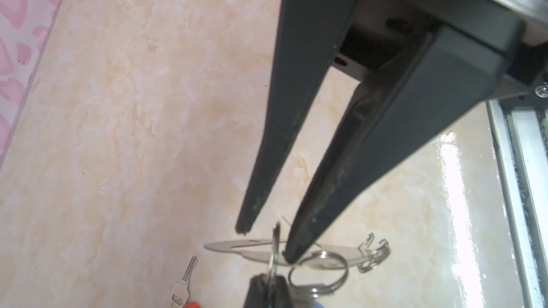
Tell me: which way should the gripper move sideways to avoid the silver key, left or right? Right
Assess: does a 300 millimeters forward motion of the gripper take the fingertips past the silver key? Write 1 for yes and 0 for no. 1
